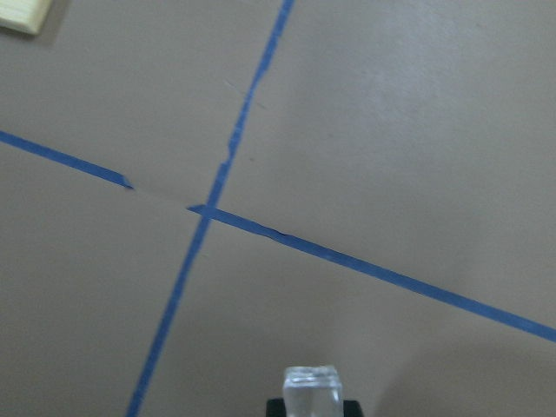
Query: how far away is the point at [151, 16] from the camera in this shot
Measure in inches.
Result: The distance from the camera to the point at [151, 16] is 15.3 in.
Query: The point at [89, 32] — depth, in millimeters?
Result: From where the picture was taken, the point at [89, 32] is about 392 mm away.
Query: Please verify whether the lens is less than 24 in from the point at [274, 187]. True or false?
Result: true
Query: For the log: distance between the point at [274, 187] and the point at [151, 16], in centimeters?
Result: The distance of the point at [274, 187] from the point at [151, 16] is about 20.8 cm.
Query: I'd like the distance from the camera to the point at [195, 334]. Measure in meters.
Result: From the lens, the point at [195, 334] is about 0.344 m away.
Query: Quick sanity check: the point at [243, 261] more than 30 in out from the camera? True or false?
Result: false
